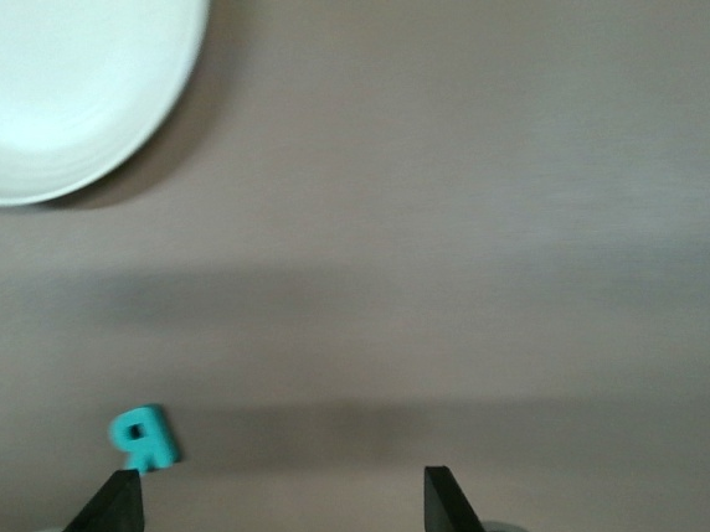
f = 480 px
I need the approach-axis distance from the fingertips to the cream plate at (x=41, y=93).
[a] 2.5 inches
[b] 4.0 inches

[b] 4.0 inches

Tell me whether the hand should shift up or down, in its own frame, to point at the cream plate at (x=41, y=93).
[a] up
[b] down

[a] up

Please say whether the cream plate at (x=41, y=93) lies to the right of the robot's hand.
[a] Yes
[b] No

[b] No

